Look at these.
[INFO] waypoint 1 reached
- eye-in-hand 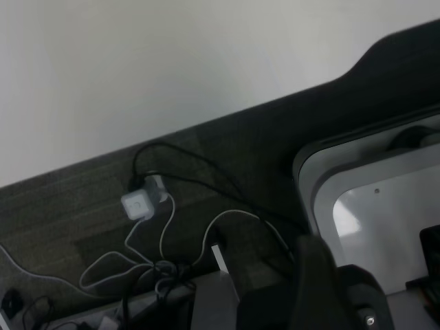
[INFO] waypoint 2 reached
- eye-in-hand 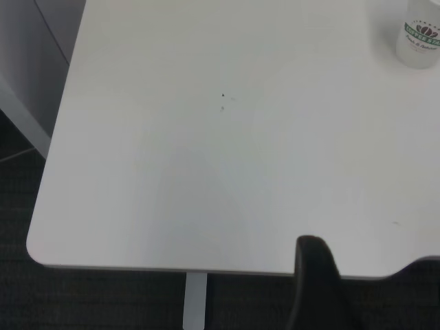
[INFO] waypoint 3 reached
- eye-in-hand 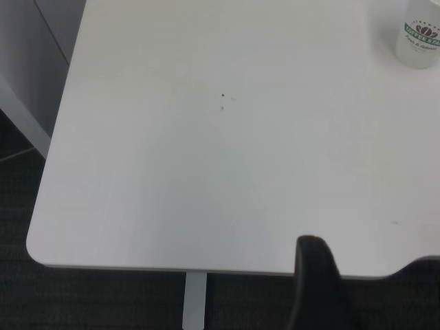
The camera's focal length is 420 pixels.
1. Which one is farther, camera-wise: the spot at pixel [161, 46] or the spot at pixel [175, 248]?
the spot at pixel [161, 46]
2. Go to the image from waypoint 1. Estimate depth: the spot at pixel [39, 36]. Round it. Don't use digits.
forty-two centimetres
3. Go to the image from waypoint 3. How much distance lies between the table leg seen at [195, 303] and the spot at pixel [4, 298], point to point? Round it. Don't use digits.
sixty centimetres
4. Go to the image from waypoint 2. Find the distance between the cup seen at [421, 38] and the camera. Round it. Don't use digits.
fifty-three centimetres
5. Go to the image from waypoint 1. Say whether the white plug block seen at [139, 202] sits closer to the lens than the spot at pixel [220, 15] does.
no
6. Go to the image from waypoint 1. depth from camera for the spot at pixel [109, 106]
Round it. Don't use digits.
forty-four centimetres
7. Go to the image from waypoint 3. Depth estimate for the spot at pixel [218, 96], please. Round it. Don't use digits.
fifty-seven centimetres
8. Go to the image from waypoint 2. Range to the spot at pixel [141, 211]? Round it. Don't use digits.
fifty centimetres
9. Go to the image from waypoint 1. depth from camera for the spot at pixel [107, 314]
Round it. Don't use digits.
one hundred seventy-seven centimetres
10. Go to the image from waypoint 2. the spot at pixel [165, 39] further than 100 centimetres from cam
no
